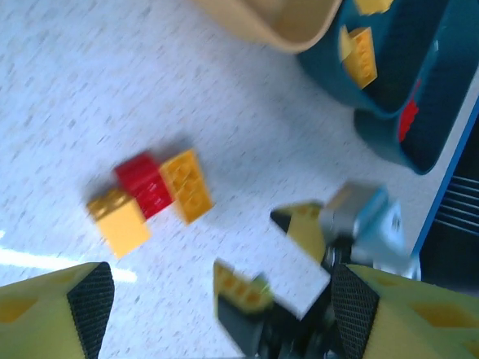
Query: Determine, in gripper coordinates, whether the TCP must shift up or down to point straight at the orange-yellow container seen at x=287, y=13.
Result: Up.
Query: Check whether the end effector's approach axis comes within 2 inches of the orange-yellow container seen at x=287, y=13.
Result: No.
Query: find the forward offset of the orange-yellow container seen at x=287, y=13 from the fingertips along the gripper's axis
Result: About 0.278 metres.
